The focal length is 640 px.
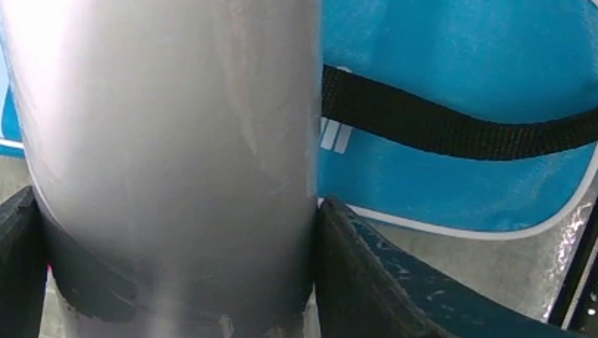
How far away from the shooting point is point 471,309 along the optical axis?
8.8cm

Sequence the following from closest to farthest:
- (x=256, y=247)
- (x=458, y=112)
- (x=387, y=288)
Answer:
(x=387, y=288) → (x=256, y=247) → (x=458, y=112)

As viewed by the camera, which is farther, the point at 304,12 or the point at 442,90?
the point at 442,90

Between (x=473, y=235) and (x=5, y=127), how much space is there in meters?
0.206

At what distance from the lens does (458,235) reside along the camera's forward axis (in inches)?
9.64

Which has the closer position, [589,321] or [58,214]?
[58,214]

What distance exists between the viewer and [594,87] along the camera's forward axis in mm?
232

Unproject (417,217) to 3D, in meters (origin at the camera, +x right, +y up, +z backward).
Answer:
(0.043, -0.018, -0.247)

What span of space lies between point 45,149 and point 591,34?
19.5cm

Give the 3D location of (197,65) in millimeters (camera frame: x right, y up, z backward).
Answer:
(-16, 16, -97)

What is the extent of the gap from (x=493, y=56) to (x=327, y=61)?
6.1 cm

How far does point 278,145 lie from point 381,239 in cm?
2.5

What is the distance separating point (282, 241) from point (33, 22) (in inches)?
2.35

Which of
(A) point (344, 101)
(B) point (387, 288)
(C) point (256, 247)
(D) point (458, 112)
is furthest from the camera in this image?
(A) point (344, 101)

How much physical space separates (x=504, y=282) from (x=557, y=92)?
0.076m

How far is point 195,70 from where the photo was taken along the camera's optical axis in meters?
0.097

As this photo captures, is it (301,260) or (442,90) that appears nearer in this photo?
(301,260)

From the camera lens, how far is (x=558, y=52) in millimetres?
234

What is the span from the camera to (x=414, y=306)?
0.290ft

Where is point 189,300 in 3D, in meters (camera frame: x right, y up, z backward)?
(-0.020, -0.024, -0.117)

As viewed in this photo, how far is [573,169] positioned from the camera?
0.772 ft

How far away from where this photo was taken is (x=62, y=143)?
0.343 ft

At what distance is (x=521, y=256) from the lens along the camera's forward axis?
259 millimetres
